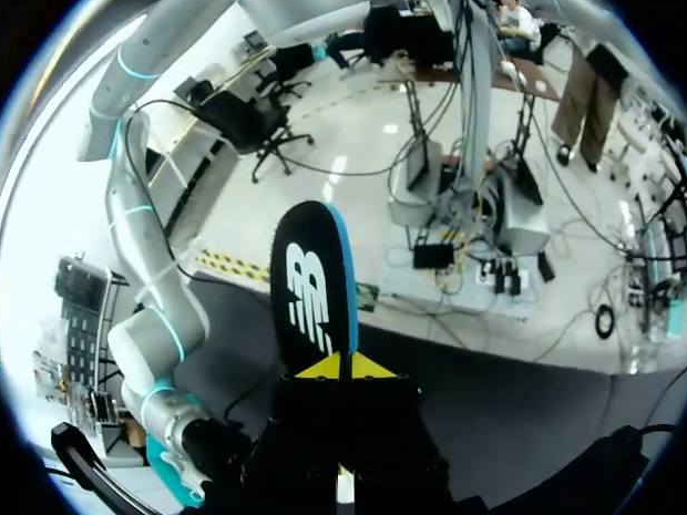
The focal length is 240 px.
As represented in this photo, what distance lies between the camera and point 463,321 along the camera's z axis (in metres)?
1.001

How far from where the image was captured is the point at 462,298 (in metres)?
0.947

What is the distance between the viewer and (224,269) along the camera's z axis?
1.745 meters

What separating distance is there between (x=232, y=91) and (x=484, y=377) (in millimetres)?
3367

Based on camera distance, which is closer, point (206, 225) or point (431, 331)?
point (431, 331)

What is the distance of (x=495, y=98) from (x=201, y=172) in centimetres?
360.9

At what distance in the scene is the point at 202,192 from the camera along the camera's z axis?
2453 mm

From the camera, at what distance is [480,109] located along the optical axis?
1.647 ft

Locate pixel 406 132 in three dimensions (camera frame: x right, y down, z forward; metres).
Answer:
(0.486, -0.988, 1.609)

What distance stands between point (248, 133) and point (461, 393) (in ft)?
6.257

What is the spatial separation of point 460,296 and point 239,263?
1.532 metres

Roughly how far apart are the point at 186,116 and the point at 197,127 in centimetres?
43.4

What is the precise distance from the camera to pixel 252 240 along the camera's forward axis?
1735 mm

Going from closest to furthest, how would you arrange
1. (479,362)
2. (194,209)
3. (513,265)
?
(479,362) → (513,265) → (194,209)

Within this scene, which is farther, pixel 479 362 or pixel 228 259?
pixel 228 259

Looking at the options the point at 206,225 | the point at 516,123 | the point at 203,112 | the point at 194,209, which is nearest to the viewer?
the point at 203,112

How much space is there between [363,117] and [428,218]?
1392 millimetres

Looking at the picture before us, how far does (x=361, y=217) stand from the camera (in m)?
1.436

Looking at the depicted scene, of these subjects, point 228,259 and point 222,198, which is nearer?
point 228,259

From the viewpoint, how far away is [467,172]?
0.825m

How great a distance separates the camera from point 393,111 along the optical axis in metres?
1.771

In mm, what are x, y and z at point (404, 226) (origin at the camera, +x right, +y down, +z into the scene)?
(317, -161, 1177)

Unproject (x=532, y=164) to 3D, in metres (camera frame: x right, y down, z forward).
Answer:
(0.903, -0.458, 0.786)
